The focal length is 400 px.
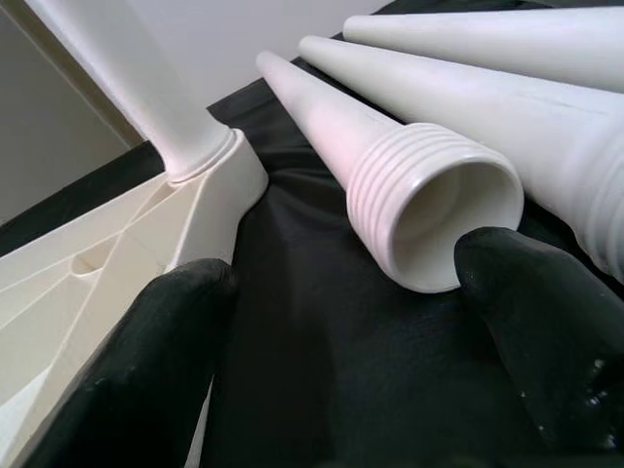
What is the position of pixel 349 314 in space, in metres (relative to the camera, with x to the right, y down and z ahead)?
(0.012, 0.030, 0.136)

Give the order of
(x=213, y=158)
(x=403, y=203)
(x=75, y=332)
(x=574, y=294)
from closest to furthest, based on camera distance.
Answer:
(x=574, y=294)
(x=403, y=203)
(x=75, y=332)
(x=213, y=158)

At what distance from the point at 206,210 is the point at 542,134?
0.14 m

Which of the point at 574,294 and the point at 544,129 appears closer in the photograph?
the point at 574,294

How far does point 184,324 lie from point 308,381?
0.211 feet

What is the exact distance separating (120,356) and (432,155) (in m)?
0.08

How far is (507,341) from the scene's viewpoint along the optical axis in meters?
0.08

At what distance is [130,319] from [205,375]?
19 mm

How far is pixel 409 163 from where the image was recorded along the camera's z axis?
0.10 metres

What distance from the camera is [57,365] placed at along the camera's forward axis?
0.13 m

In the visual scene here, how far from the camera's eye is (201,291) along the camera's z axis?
78 millimetres

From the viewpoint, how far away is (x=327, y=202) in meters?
0.21

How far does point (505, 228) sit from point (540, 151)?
0.03 m

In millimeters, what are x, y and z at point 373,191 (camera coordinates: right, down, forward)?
(17, -10, 110)

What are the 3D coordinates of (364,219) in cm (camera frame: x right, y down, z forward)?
(1.4, -0.2, 11.3)

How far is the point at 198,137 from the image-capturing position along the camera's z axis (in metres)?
0.23

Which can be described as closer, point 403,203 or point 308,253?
point 403,203

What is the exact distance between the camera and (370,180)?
0.368 ft

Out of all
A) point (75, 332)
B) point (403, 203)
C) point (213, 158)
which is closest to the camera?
point (403, 203)

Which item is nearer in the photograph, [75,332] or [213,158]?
[75,332]

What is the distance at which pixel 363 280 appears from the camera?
14.6cm

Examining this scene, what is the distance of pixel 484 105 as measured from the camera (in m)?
0.14

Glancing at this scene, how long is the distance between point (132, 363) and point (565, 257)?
0.254 ft
